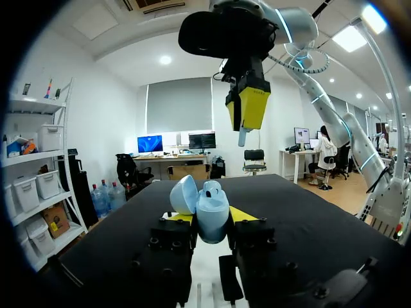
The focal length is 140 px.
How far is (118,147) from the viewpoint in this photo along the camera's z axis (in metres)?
2.20

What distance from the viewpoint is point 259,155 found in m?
1.99

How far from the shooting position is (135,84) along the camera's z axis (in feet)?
8.22

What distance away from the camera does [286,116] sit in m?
2.61

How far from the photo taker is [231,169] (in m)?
2.87

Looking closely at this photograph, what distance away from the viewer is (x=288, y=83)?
2.54 meters

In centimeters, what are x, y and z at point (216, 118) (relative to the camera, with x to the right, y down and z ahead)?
(10.2, -83.1, 280.7)

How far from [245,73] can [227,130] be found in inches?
108.73

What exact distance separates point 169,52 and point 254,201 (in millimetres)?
2393

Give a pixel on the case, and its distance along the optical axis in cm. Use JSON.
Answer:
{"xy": [212, 220], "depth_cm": 8.7}

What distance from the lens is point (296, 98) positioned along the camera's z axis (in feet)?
8.45

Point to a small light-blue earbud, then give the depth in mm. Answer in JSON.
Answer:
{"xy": [242, 137], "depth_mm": 134}

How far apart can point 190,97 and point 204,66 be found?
768 millimetres

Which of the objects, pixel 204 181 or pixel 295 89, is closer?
pixel 204 181

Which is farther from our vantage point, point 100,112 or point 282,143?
point 282,143

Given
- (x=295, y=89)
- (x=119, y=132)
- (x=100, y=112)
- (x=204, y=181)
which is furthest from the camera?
(x=295, y=89)

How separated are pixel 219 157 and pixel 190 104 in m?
1.33

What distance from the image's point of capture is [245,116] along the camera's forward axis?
0.395 ft

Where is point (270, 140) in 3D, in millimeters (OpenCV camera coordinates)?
(1305, -367, 2798)
